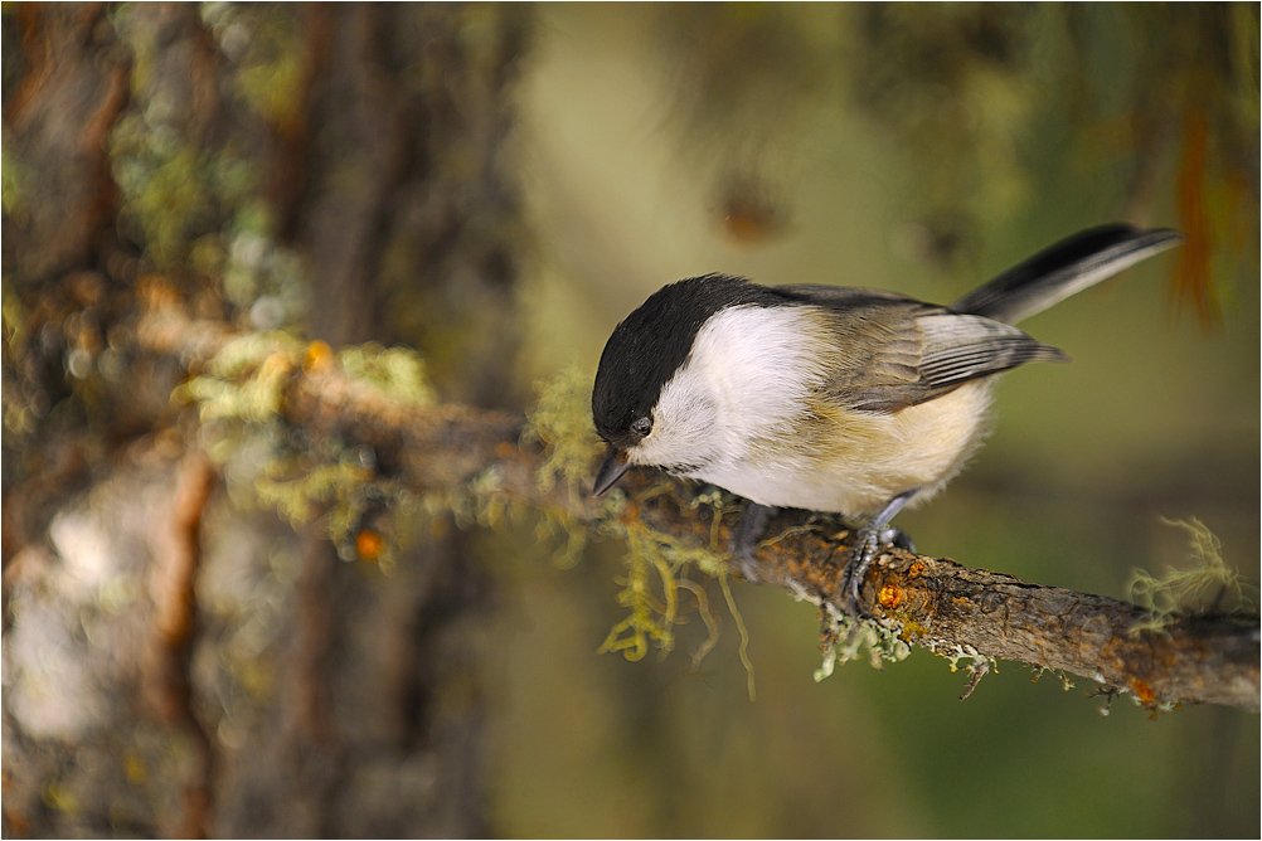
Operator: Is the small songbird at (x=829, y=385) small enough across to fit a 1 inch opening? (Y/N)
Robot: N.
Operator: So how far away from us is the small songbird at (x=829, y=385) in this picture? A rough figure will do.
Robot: It's about 6 inches away.
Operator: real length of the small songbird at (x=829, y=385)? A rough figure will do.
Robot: around 4 inches
